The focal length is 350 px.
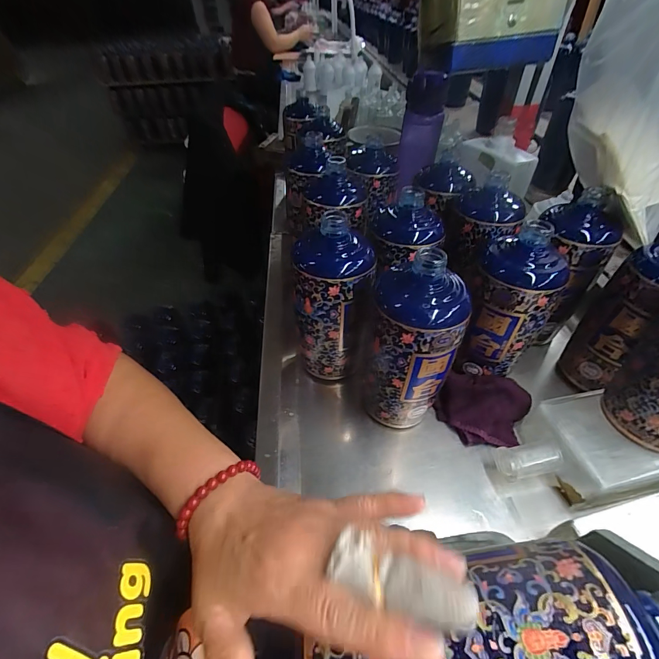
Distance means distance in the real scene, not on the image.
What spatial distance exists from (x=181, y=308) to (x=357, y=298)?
1.012 metres

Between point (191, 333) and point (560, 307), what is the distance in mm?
989

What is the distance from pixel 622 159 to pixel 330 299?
30.2 centimetres

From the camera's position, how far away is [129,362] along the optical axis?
1.118 feet

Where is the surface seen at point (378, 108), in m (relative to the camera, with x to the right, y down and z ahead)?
(0.133, -0.594, 0.954)

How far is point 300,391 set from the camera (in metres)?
0.413

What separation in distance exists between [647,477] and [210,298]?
1.218m

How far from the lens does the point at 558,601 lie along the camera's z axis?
16.1cm

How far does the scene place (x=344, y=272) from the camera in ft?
1.061

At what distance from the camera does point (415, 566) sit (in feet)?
0.553

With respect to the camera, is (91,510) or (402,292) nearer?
(91,510)

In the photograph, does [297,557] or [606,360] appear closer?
[297,557]

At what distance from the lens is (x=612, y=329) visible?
14.36 inches

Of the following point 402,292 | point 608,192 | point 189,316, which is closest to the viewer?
point 402,292

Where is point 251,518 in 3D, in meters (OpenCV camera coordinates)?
(-0.046, 0.112, 0.211)

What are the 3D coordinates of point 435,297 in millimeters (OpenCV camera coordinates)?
(83, -26, 279)

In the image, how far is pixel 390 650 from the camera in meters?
0.150

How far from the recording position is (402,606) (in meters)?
0.159

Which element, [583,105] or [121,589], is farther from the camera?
[583,105]

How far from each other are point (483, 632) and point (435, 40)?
60.3cm

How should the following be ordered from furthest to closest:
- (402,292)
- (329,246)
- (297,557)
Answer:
(329,246) → (402,292) → (297,557)

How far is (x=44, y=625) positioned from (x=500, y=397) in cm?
37.7

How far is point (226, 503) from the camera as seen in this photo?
228 millimetres
